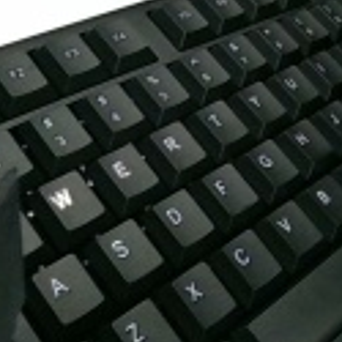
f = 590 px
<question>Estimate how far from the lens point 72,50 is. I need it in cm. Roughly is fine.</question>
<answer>~18 cm</answer>
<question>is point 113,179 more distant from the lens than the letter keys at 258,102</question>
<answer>No</answer>
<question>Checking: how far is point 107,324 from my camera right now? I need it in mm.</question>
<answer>~136 mm</answer>
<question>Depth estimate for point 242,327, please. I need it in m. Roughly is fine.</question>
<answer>~0.15 m</answer>
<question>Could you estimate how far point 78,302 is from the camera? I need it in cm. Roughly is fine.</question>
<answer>~13 cm</answer>
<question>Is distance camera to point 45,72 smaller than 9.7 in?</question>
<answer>Yes</answer>
